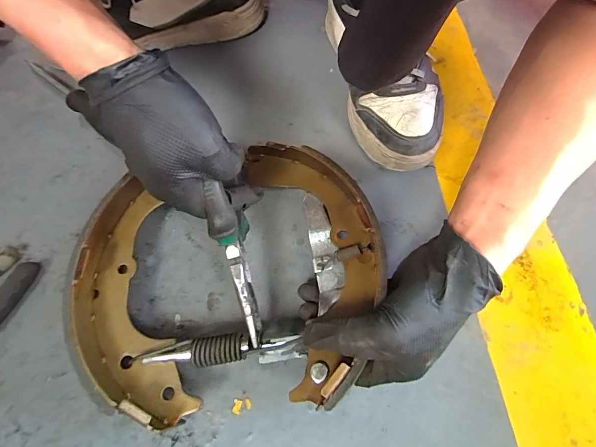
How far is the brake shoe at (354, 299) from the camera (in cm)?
31.5
